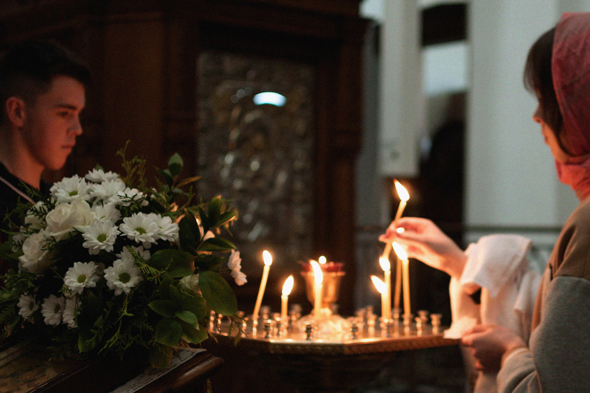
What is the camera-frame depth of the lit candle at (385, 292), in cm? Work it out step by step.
Opposite edges: (384, 257), (387, 318)
True size across the view ≈ 17.3 cm
Size in the image = √((387 − 384)² + (318 − 257)²) = 61 px
Focal length ≈ 720 px
Distance from the camera = focal length × true size / size in the image = 720 × 17.3 / 61 = 204.2 cm
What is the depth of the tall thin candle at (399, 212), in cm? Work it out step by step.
Opposite edges: (399, 182), (387, 258)
True size across the view ≈ 20.8 cm
Size in the image = √((399 − 387)² + (258 − 182)²) = 77 px
Distance from the camera = focal length × true size / size in the image = 720 × 20.8 / 77 = 194.5 cm
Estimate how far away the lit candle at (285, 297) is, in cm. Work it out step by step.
Opposite edges: (290, 275), (281, 317)
True size across the view ≈ 12.3 cm
Size in the image = √((290 − 281)² + (317 − 275)²) = 43 px
Distance from the camera = focal length × true size / size in the image = 720 × 12.3 / 43 = 206.0 cm
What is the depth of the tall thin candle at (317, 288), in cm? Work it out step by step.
Opposite edges: (315, 260), (319, 316)
True size across the view ≈ 16.0 cm
Size in the image = √((319 − 315)² + (316 − 260)²) = 56 px
Distance from the camera = focal length × true size / size in the image = 720 × 16.0 / 56 = 205.7 cm
